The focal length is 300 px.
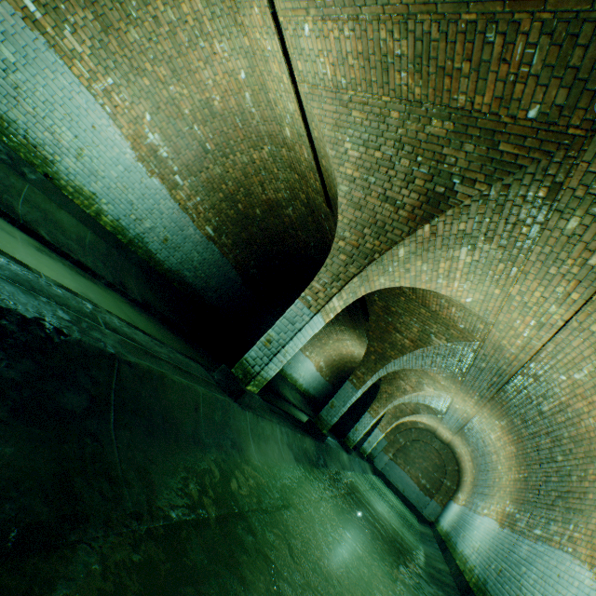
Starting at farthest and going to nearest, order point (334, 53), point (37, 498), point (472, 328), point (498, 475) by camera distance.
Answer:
point (498, 475) → point (472, 328) → point (334, 53) → point (37, 498)

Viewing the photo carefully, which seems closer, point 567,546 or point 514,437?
point 567,546

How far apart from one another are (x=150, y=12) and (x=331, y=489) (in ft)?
31.9

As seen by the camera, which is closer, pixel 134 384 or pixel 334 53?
pixel 134 384

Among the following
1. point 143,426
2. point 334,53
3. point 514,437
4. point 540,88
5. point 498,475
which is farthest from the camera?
point 498,475

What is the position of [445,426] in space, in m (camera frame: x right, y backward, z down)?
(7.61, -15.37, 6.60)

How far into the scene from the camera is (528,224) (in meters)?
3.82

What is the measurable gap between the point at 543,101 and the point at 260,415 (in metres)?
5.35

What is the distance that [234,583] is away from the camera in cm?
225

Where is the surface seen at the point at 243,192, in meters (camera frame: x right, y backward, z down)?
(-1.49, -8.14, -2.89)

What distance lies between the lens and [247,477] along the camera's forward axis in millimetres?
3557

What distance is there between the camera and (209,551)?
7.55 ft

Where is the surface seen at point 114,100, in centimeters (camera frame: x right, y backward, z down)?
(-348, -564, -375)

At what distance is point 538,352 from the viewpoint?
5.62 m

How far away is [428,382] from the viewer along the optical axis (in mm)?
11727

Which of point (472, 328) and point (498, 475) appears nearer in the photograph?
point (472, 328)

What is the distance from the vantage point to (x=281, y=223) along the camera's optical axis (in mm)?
9195

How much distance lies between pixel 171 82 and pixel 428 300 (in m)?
7.24

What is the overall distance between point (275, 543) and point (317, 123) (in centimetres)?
609

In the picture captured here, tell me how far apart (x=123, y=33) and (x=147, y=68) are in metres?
0.56

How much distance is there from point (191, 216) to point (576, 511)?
9910mm

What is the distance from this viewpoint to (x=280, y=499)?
388cm

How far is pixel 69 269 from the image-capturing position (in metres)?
4.96
